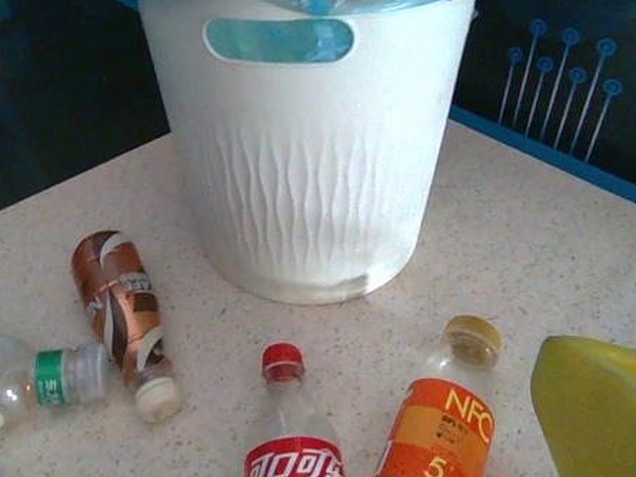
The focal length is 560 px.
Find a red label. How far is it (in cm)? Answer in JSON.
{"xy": [289, 469], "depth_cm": 32.0}
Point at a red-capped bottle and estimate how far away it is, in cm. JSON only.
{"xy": [292, 440], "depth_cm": 33.4}
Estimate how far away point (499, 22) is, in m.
0.65
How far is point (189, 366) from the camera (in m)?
0.45
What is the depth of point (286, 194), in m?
0.41
